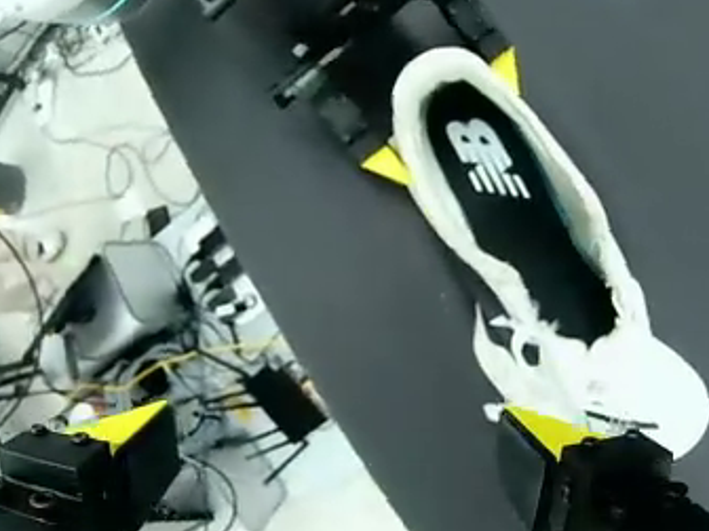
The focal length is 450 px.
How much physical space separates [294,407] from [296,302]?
0.76 m

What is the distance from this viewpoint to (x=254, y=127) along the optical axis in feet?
1.10

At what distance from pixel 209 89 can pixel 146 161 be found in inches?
41.80

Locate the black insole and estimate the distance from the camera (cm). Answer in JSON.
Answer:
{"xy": [507, 190], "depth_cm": 25.2}

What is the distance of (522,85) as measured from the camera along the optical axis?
282 millimetres

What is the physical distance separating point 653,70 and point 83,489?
0.38 meters

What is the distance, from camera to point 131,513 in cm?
8.2

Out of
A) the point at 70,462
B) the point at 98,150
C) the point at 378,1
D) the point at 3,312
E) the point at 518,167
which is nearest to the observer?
the point at 70,462

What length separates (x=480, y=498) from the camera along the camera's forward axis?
30.7cm

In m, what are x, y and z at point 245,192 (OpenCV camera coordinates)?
(-0.085, -0.057, 0.340)

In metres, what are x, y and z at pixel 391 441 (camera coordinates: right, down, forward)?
(0.029, 0.135, 0.323)

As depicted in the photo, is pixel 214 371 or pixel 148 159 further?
pixel 148 159

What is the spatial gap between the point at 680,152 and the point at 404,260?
0.740ft

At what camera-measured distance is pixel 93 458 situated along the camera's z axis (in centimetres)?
7.2

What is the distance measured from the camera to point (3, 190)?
131.5 cm

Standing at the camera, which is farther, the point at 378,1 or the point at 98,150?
the point at 98,150

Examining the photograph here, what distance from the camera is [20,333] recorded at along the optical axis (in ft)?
4.83

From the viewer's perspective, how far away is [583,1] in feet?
0.86
